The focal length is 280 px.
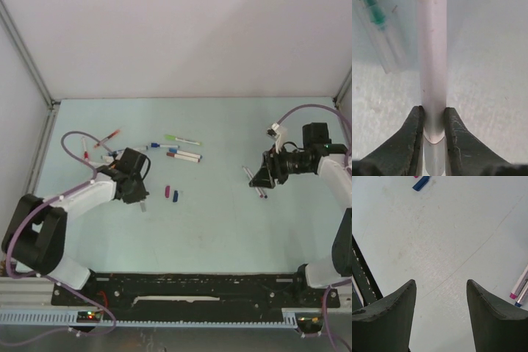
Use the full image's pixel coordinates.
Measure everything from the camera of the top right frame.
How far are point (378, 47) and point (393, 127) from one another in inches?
2.19

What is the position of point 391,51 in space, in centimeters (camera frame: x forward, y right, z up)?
(16.5, -2.9, 2.1)

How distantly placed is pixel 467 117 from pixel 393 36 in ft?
0.249

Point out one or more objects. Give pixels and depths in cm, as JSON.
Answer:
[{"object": "white-barrelled pen", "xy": [431, 41], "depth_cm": 11.5}]

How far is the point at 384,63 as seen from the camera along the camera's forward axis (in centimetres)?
16.7

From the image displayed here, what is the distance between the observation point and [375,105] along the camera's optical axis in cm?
17.8

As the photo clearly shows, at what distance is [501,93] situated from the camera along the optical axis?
0.624 ft

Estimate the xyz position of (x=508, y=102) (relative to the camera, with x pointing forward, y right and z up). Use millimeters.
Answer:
(194, 47, -10)

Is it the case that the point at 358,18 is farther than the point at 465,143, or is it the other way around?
the point at 358,18

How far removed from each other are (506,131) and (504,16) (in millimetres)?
84

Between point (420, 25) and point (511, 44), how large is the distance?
81 mm

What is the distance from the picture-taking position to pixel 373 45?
0.529ft

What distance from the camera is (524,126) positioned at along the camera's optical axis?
20.6cm

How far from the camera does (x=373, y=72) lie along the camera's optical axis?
0.552 ft

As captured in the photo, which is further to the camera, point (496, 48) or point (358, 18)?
point (496, 48)

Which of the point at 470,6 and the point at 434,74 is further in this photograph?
the point at 470,6

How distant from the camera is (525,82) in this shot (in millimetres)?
190

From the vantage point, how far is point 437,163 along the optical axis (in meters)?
0.158
